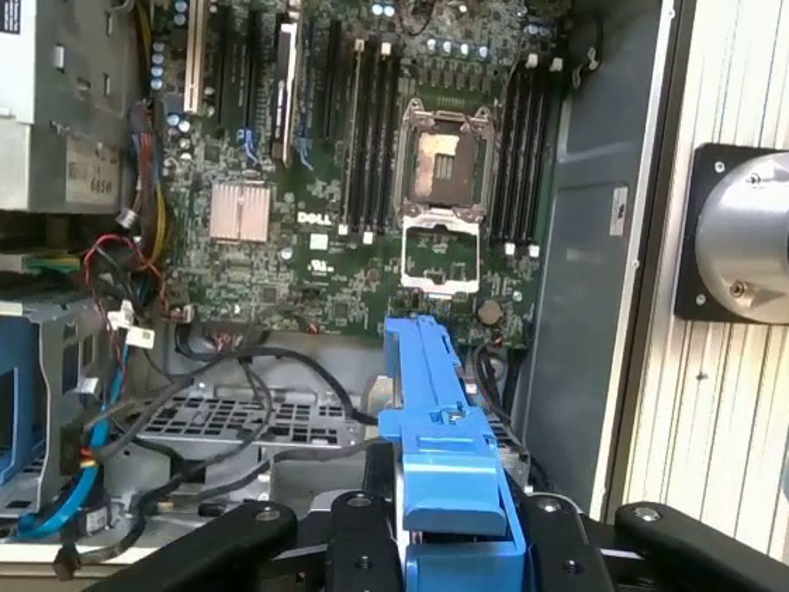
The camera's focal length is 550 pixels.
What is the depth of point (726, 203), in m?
0.471
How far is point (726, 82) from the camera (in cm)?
48.6
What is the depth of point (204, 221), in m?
0.429
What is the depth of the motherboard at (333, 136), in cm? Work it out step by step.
Real size ≈ 30.4 cm
Edge pixels: (164, 124), (550, 153)
Apparent size = √((550 - 164)² + (153 - 124)²) = 387 px
Depth = focal length · real size / apparent size = 550 · 30.4 / 387 = 43.2 cm
